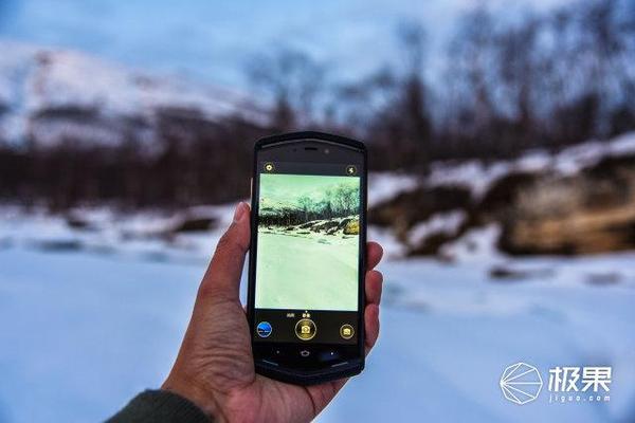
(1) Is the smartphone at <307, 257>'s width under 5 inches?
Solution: Yes.
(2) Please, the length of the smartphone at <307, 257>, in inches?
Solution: It measures roughly 6.1 inches.
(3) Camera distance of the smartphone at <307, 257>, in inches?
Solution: About 23.7 inches from the camera.
